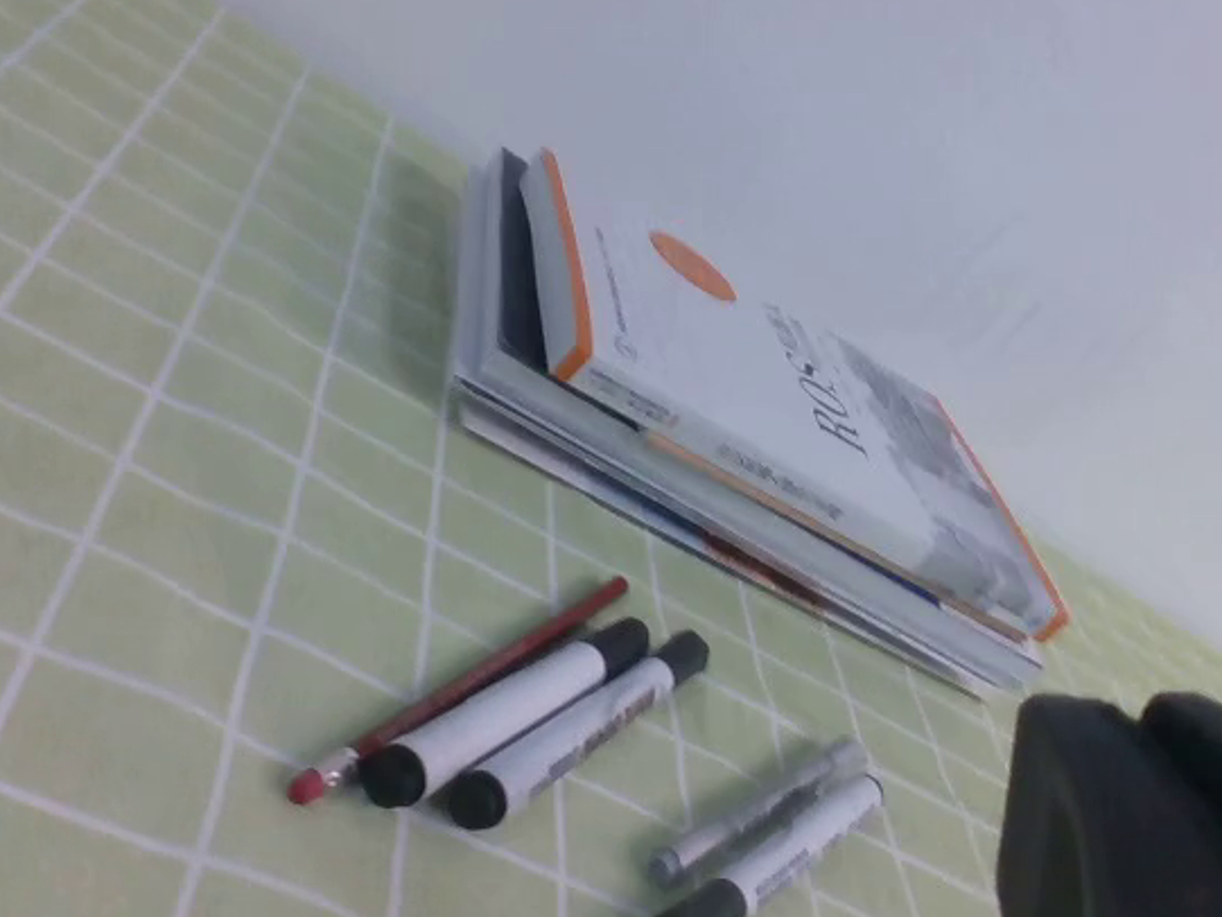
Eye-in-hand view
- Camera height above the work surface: 22.2cm
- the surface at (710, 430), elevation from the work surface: 5.3cm
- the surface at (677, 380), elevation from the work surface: 5.8cm
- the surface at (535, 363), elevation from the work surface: 3.6cm
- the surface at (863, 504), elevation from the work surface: 5.6cm
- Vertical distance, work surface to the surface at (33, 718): 0.0cm
